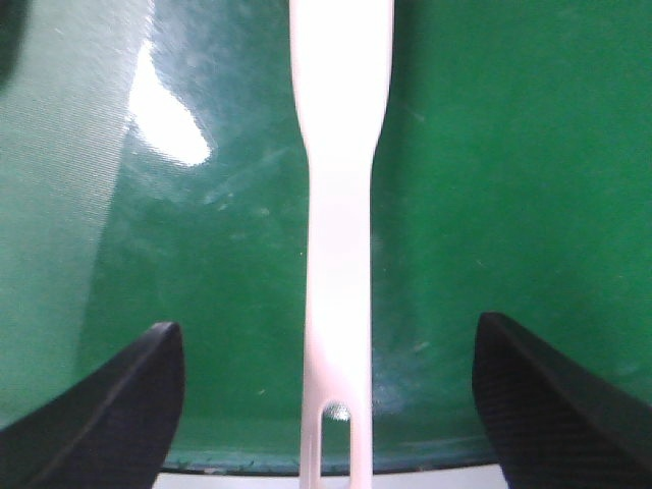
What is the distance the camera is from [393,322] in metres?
0.264

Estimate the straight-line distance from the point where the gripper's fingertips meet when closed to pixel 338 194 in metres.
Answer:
0.078

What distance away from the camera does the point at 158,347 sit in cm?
10.4

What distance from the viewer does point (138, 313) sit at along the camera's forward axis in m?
0.257

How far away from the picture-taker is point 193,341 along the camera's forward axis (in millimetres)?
260

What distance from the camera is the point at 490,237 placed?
258 mm

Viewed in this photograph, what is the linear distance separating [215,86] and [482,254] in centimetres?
15.6

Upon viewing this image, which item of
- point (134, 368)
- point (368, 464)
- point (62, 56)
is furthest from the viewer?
point (62, 56)

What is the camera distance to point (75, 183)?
24.7 cm

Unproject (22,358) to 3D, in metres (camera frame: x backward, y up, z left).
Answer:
(-0.258, -0.066, 0.155)

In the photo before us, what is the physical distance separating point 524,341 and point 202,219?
0.183m

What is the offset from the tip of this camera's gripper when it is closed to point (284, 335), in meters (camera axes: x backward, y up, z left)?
(-0.142, -0.026, 0.023)

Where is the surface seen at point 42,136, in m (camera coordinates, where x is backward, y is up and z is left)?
(-0.243, 0.045, 0.137)

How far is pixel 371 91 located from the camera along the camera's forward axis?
0.635 ft

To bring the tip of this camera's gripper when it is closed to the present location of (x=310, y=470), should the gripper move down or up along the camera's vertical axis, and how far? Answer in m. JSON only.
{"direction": "down", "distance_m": 0.050}

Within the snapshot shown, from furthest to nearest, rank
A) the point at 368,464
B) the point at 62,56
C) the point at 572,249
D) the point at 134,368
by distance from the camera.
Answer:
the point at 572,249 > the point at 62,56 > the point at 368,464 > the point at 134,368

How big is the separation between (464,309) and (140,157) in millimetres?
180

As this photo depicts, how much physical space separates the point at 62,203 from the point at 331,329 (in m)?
0.156

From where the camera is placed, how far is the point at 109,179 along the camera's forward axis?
0.809 feet

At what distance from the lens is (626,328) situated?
10.58 inches

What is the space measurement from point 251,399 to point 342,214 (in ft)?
0.435

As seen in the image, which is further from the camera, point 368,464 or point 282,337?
point 282,337

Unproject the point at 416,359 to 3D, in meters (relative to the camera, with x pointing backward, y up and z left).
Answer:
(-0.267, -0.069, -0.046)

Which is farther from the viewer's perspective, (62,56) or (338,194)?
(62,56)

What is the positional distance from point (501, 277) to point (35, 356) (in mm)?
242

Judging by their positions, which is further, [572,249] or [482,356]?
[572,249]

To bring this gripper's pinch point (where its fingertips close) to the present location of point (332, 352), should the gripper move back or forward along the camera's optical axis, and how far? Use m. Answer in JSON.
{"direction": "forward", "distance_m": 0.058}
